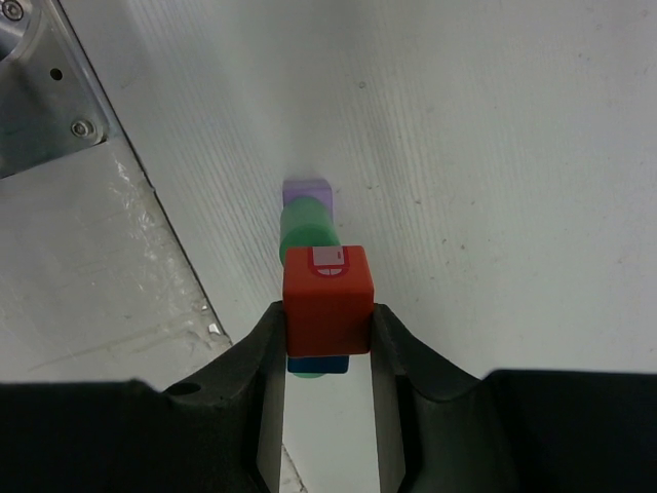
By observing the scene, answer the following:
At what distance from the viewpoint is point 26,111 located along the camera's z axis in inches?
8.65

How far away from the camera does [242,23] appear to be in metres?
0.23

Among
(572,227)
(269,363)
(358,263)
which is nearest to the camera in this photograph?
(269,363)

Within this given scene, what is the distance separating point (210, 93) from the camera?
239 millimetres

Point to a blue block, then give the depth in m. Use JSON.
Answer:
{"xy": [316, 364], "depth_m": 0.153}

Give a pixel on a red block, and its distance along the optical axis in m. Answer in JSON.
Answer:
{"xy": [326, 293], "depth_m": 0.134}

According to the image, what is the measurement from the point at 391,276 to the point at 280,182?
0.10 m

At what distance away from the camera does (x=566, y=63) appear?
255mm

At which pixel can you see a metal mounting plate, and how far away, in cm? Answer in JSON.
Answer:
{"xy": [46, 98], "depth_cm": 21.9}

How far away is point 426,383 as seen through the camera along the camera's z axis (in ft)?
0.24

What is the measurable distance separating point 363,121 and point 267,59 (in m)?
0.07

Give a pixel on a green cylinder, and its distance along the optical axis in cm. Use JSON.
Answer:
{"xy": [303, 221], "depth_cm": 19.1}

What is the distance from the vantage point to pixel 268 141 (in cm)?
25.3

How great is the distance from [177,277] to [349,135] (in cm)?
14.9

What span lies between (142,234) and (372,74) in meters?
0.18

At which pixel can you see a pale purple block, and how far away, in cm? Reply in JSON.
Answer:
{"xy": [307, 190], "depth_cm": 24.0}

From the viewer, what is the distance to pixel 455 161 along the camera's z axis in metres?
0.27

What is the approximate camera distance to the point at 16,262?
25.7 cm

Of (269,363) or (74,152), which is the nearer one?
(269,363)

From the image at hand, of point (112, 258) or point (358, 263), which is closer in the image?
point (358, 263)

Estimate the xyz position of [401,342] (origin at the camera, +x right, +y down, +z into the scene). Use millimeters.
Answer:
(16, 22, 101)

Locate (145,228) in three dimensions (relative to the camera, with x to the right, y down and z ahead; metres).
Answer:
(-0.123, -0.016, 0.257)
